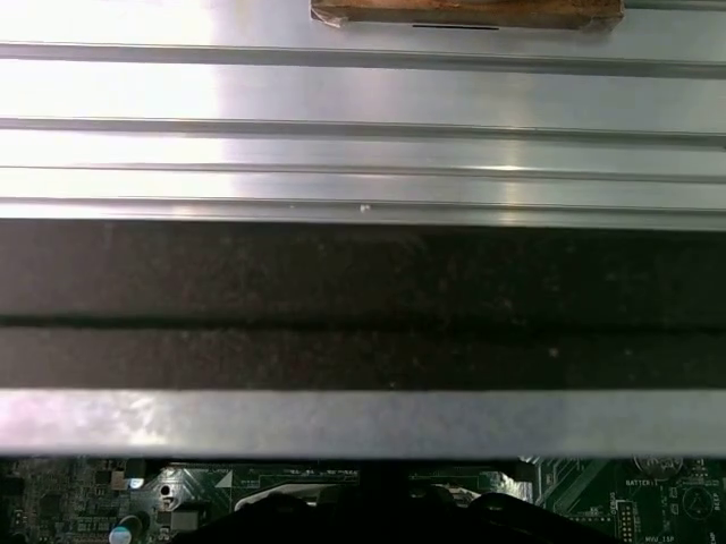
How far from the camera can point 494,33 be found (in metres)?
0.23

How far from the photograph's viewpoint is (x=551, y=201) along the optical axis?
229mm

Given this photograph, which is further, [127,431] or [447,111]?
[447,111]

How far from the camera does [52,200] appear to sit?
21.9cm

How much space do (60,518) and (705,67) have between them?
0.37 meters

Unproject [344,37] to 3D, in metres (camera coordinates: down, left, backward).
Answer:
(-0.124, 0.010, -0.230)

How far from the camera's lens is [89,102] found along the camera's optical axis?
0.731ft

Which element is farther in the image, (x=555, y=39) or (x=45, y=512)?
(x=555, y=39)

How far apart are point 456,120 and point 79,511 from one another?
0.784 feet

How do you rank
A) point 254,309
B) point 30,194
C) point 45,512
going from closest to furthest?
point 254,309 < point 45,512 < point 30,194

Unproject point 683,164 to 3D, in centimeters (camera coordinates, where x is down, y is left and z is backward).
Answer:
(-5.9, -16.8, -23.4)

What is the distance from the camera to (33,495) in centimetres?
17.1

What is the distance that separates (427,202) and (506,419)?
198 mm

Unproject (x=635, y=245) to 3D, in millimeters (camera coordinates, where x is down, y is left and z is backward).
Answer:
(-3, -24, -39)

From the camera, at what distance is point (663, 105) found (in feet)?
0.77

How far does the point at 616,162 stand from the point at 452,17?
11.4cm

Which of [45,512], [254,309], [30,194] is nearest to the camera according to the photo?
[254,309]

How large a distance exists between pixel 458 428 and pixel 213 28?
0.832ft

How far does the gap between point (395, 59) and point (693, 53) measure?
16.0 cm

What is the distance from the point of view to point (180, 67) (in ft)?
0.74

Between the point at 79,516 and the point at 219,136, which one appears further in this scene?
the point at 219,136

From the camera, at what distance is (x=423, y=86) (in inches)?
9.10

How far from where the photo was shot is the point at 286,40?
229 mm
